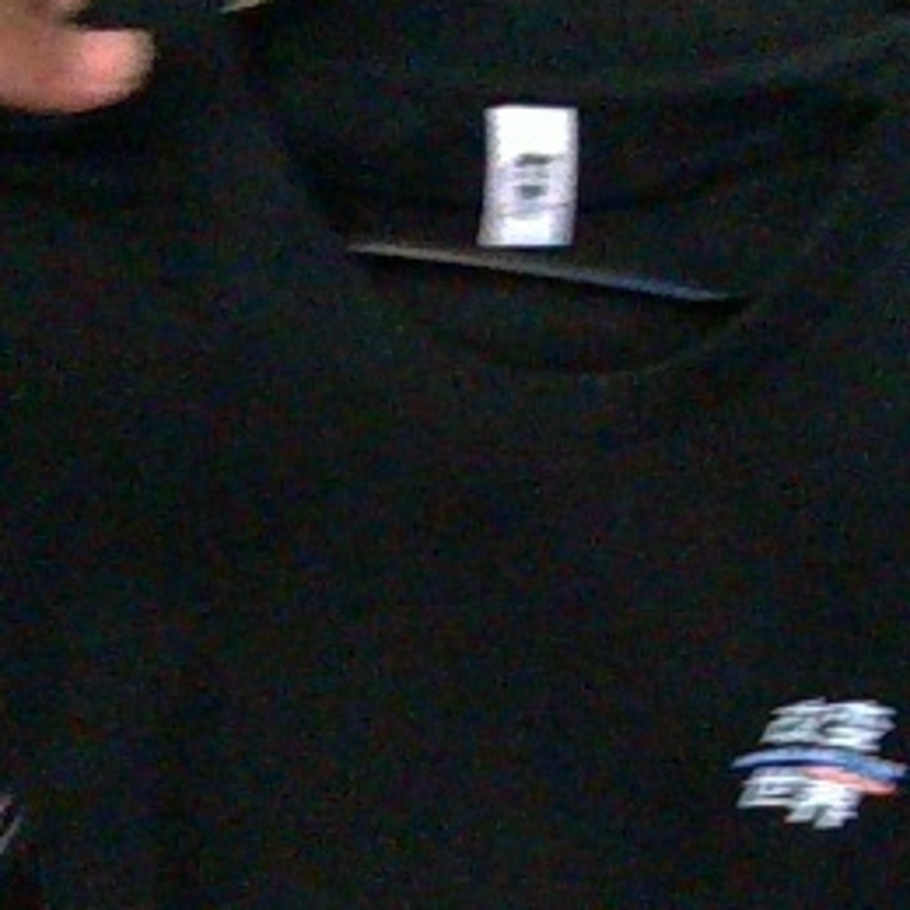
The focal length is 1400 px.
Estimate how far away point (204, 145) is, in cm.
28.7
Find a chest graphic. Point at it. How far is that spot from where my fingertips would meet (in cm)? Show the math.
Where the fingertips would meet: pixel (606, 851), depth ~ 10.2 cm
Chest graphic: pixel (834, 761), depth ~ 34.4 cm
Forward = object depth - fingertip depth = 34.4 - 10.2 = 24.2 cm
Right of the fingertips ~ 8.1 cm
Down from the fingertips ~ 2.2 cm
Straight-line distance = sqrt(forward**2 + right**2 + down**2) = sqrt(24.2**2 + 8.1**2 + 2.2**2) = 25.6 cm
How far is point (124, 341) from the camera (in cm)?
29.2
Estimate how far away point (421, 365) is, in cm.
29.1
